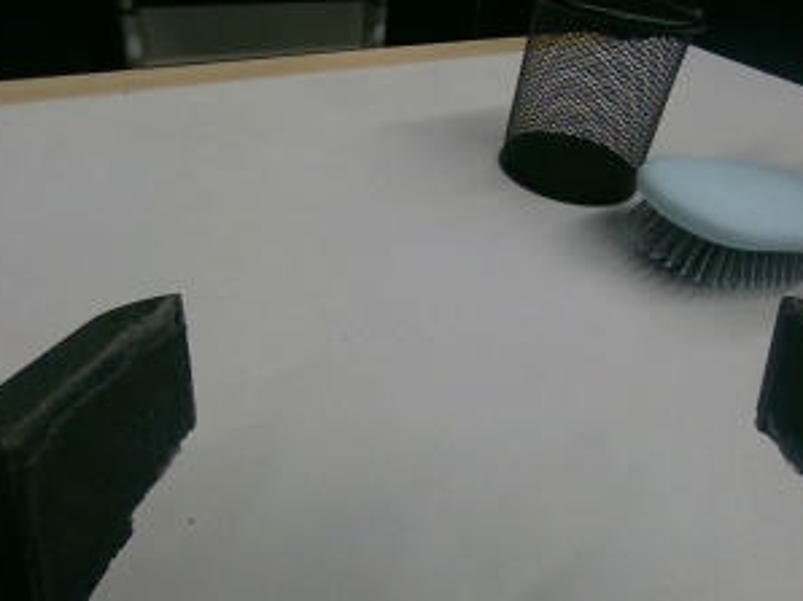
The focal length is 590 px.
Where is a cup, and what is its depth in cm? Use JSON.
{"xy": [615, 28], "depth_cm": 26.8}
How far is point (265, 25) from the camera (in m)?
1.643
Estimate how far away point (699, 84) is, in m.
0.541
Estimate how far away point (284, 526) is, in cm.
15.4
